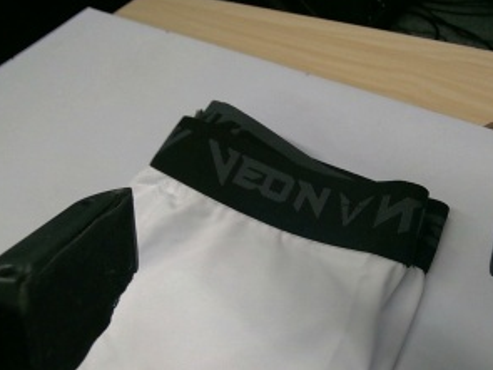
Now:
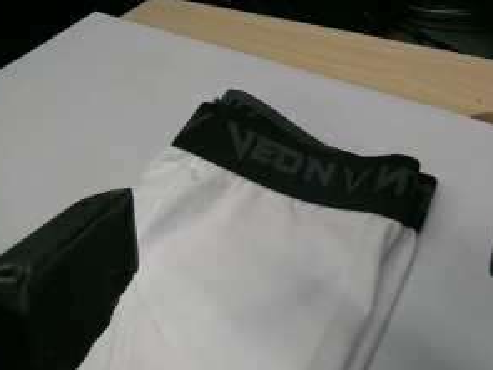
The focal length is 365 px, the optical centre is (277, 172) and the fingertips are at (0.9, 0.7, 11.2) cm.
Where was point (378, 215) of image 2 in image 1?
[377, 255]
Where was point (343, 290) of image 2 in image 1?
[337, 344]
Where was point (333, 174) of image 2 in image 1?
[327, 203]
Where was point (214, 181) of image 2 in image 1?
[193, 209]
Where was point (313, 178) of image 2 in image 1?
[304, 207]
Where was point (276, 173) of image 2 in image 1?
[262, 200]
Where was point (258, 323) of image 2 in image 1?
out of view
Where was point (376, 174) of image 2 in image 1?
[376, 205]
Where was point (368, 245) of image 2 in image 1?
[365, 292]
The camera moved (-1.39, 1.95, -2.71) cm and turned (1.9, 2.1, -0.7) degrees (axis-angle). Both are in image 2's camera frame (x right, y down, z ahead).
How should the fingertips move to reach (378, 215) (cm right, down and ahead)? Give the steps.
Match in image 1: (377, 255)
Lens distortion: small
Corrected for the turn = (377, 255) rotated by (-1.9, -2.1, 0.7) degrees = (362, 268)
Shift in y = 268 - 215 = 53 px
Pixels from centre = 268 - 172 = 96 px
Depth = (focal length · move down - pixels from centre · move ahead) / shift = (365 · 1.95 - 96 · (-2.71)) / 53 = (711.75 - (-260.16)) / 53 = 971.91 / 53 = 18.3 cm
Right of the camera = (x - centre x) · depth / focal length = (378 - 277) · 18.3 / 365 = 5.1 cm
Down from the camera = (y - centre y) · depth / focal length = (215 - 172) · 18.3 / 365 = 2.2 cm
From the fingertips = (right, down, depth) - fingertips = (5.1, 2.2, 18.3) - (0.9, 0.7, 11.2) = (4.2, 1.5, 7.1) cm
Would closing now pinch that exact spot? no
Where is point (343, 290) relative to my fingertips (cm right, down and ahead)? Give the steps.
Match in image 1: (337, 344)
Lens distortion: small
Corrected for the turn = (337, 344) rotated by (-1.9, -2.1, 0.7) degrees = (322, 359)
Shift in y = 359 - 290 = 69 px
Pixels from centre = 359 - 172 = 187 px
Depth = (focal length · move down - pixels from centre · move ahead) / shift = (365 · 1.95 - 187 · (-2.71)) / 69 = (711.75 - (-506.77)) / 69 = 1218.52 / 69 = 17.7 cm
Right of the camera = (x - centre x) · depth / focal length = (343 - 277) · 17.7 / 365 = 3.2 cm
Down from the camera = (y - centre y) · depth / focal length = (290 - 172) · 17.7 / 365 = 5.7 cm
From the fingertips = (right, down, depth) - fingertips = (3.2, 5.7, 17.7) - (0.9, 0.7, 11.2) = (2.3, 5.0, 6.5) cm
Would closing now pinch that exact spot? no
